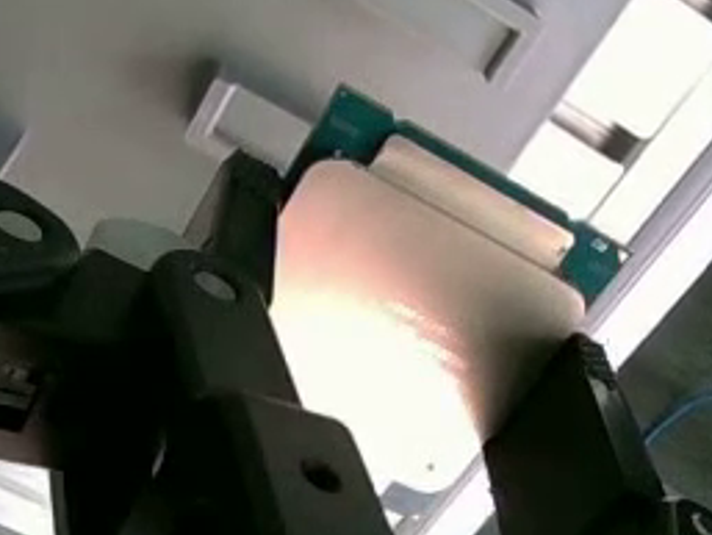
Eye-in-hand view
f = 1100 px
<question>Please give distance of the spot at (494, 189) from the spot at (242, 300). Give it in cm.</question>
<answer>It comes to 5.6 centimetres.</answer>
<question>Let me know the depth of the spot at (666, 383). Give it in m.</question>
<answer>The spot at (666, 383) sits about 1.308 metres away.</answer>
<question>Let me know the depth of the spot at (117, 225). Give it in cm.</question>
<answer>I'd estimate 12.6 centimetres.</answer>
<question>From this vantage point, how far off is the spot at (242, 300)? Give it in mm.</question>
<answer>About 111 millimetres.</answer>
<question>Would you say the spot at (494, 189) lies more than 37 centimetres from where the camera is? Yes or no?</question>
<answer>No.</answer>
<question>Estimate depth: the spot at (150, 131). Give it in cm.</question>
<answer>The camera is 27.0 centimetres from the spot at (150, 131).</answer>
